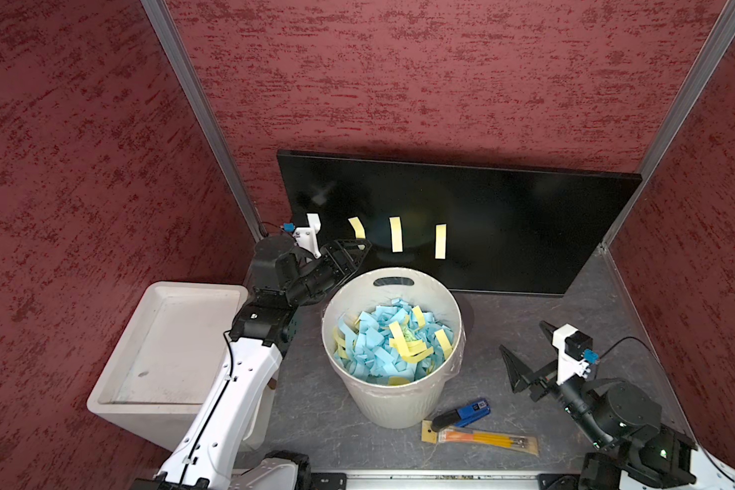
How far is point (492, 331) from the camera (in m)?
1.010
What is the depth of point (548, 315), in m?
1.048
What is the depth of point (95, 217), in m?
0.627
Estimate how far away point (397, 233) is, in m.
0.711
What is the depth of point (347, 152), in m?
1.019
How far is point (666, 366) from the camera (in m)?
0.994
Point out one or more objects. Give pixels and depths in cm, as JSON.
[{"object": "blue and black stapler", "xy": [465, 415], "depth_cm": 86.6}, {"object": "pile of paper strips", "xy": [396, 342], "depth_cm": 71.5}]
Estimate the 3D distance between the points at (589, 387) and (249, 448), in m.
0.712
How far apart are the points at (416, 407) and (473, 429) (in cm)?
19.7
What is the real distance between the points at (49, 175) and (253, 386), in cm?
46.1
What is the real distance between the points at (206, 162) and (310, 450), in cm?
78.0
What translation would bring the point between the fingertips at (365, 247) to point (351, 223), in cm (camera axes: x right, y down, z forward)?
-2.6, -4.7, -0.8
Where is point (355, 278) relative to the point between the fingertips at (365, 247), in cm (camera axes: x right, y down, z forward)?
-2.5, 6.2, 3.0
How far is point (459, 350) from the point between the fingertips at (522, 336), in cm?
11.6
